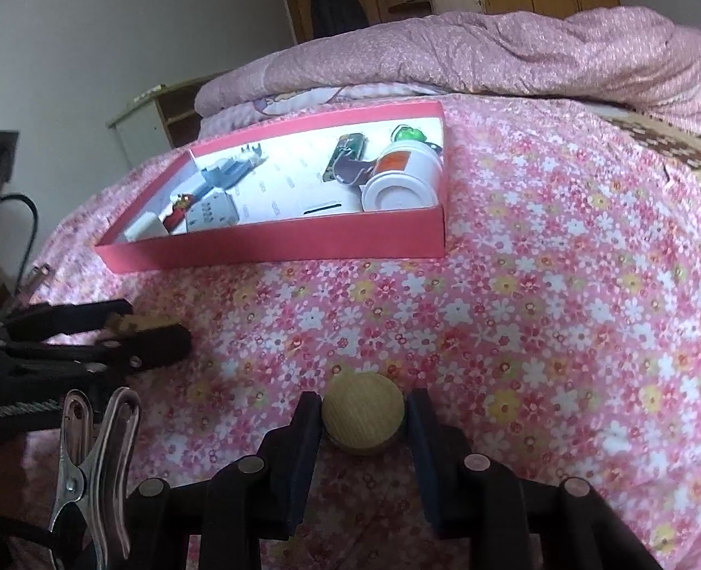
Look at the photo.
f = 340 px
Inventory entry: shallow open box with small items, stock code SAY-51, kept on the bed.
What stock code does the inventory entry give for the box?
SAY-51
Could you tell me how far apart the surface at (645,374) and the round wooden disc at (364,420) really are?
12.0 centimeters
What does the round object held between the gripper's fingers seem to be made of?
It seems to be made of wood.
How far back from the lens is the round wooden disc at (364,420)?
11.0 centimeters
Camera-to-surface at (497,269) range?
15.5 centimeters
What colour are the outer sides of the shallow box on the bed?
The outer sides of the box are pinkish red.
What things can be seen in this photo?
Gripper, round object, shallow box of small items, metal clamp, floral sheet, quilt
